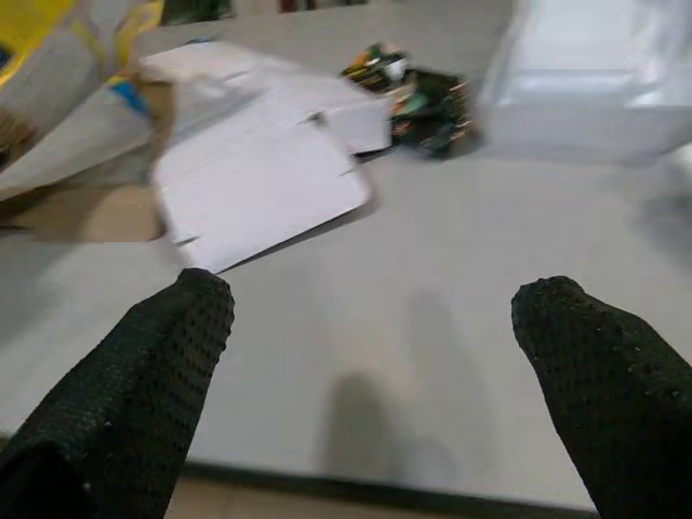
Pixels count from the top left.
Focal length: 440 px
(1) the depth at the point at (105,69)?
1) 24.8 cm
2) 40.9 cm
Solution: 1)
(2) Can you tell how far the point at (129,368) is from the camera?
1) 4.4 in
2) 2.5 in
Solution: 2)
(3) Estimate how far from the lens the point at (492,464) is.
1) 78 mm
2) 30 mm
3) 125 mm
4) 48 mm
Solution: 3)
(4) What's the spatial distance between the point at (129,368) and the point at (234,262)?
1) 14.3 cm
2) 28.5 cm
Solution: 1)
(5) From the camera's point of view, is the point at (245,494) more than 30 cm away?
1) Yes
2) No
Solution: 2)
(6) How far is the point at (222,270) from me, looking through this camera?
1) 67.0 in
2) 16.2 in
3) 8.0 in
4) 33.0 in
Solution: 3)
